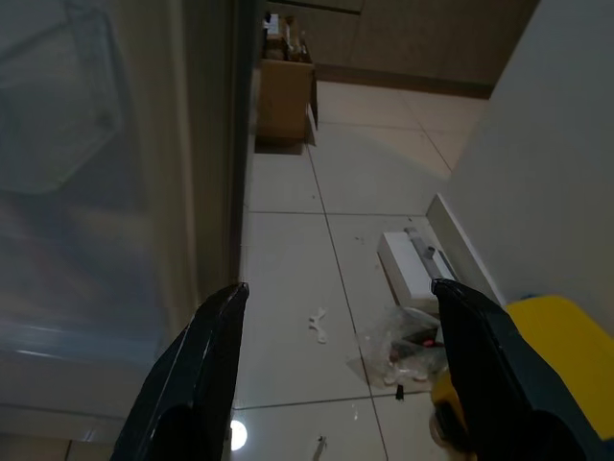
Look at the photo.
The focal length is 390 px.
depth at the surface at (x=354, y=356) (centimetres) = 96
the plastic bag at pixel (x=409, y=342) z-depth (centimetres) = 97
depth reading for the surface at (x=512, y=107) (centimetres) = 101
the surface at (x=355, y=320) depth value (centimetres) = 104
